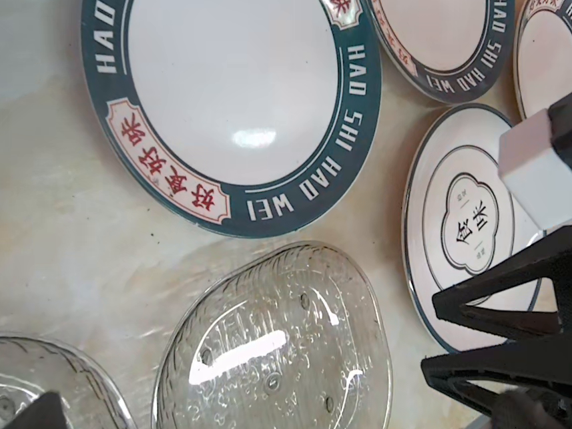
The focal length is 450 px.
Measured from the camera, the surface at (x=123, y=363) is 22.2 centimeters away.
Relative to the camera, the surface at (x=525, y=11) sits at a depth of 38.5 centimeters.
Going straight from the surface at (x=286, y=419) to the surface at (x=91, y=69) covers 20.9 centimeters.
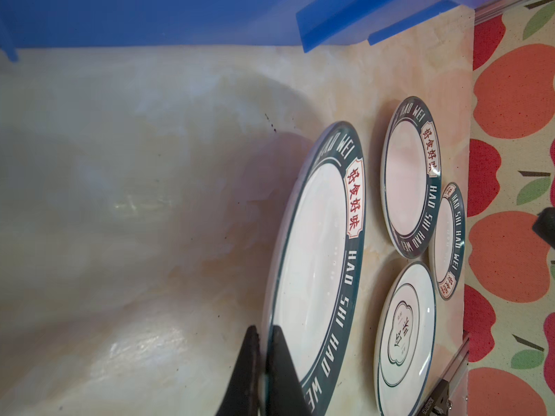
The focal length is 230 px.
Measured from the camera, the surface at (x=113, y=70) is 9.6 centimeters away.
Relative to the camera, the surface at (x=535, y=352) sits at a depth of 53.6 centimeters.
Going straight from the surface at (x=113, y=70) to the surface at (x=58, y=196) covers 5.5 centimeters.
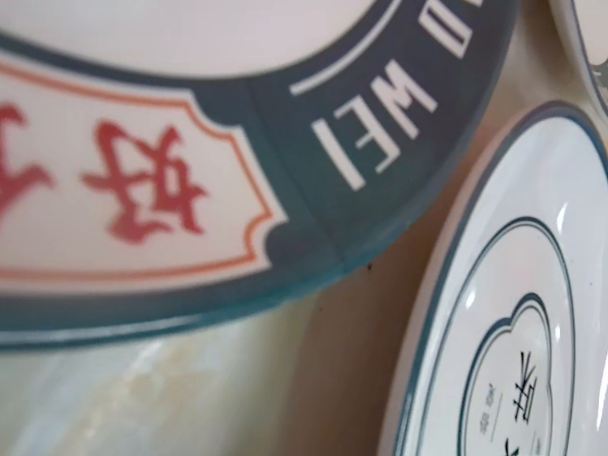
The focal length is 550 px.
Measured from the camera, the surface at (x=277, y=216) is 6.8 centimeters away.
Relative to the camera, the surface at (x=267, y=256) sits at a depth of 6.4 centimeters.
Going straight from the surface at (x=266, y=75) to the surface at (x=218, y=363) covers 3.9 centimeters.
